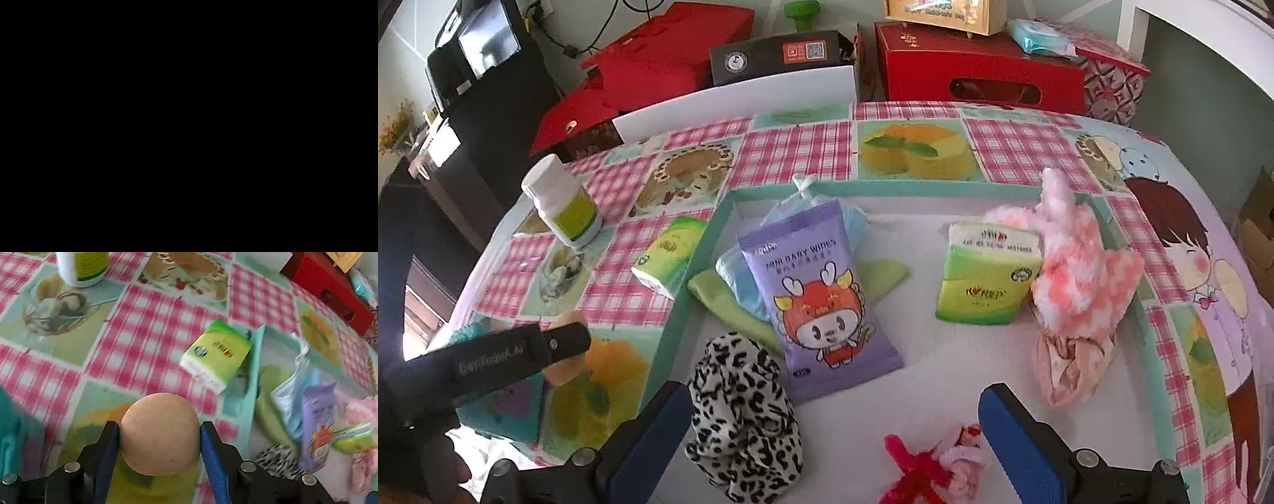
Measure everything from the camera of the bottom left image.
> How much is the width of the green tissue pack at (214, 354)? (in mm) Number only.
46
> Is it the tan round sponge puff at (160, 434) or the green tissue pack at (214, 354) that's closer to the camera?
tan round sponge puff
